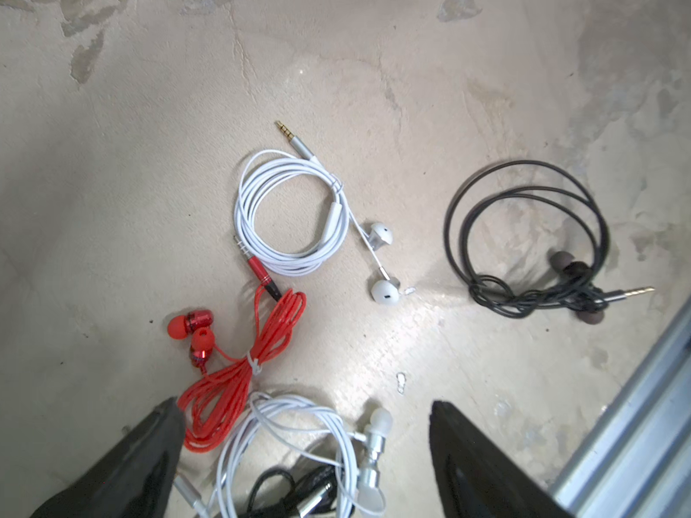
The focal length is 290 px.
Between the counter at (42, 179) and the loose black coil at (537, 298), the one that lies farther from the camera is the loose black coil.
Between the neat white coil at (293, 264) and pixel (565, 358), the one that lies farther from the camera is pixel (565, 358).
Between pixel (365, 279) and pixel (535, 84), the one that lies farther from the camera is pixel (535, 84).
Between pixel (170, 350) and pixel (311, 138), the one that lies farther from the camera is pixel (311, 138).
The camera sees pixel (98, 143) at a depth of 14.8 cm.
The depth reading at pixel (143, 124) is 15.4 cm.
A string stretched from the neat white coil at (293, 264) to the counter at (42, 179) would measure 14.7 cm.
